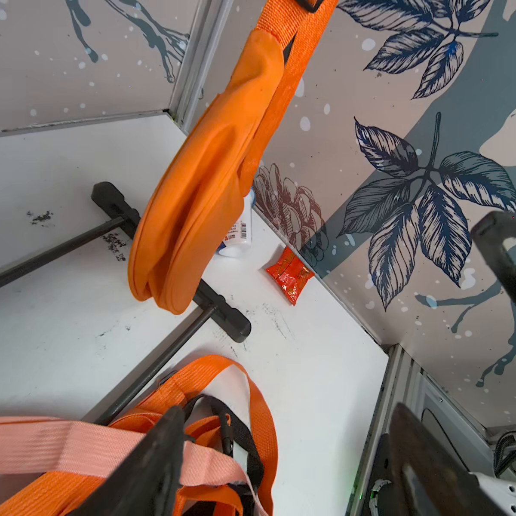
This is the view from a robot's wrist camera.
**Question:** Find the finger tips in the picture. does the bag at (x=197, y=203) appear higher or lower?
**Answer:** higher

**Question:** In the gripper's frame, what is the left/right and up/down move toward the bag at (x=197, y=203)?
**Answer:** left by 6.3 cm, up by 2.4 cm

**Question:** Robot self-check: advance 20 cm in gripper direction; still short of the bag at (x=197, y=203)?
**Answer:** no

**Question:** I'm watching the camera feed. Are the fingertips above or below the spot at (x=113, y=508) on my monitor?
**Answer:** above

